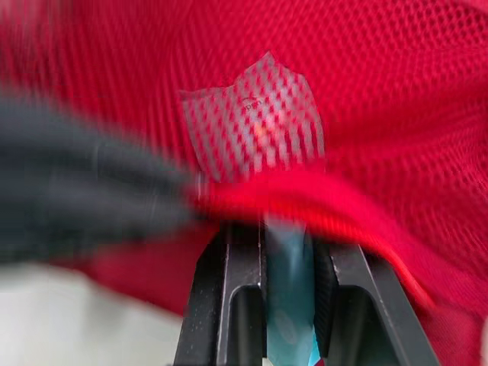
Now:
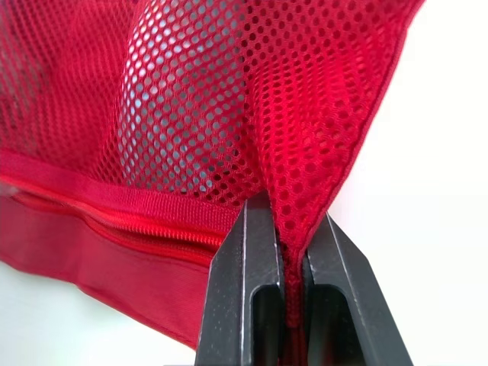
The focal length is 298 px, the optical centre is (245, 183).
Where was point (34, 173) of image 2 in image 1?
out of view
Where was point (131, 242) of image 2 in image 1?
out of view
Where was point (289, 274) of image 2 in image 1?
on the gripper
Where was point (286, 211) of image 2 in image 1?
moved
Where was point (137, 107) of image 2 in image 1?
out of view
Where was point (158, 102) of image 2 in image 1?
out of view
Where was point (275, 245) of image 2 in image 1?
on the gripper
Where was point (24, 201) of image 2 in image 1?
out of view
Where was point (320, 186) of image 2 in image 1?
moved
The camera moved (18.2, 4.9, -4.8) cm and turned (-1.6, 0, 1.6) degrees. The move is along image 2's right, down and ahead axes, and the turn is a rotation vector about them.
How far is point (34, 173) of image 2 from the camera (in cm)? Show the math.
Match in image 1: out of view, so can't triangulate
Depth by eye ≈ 13.4 cm
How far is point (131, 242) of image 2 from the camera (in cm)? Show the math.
Match in image 1: out of view, so can't triangulate
Depth by eye ≈ 11.3 cm
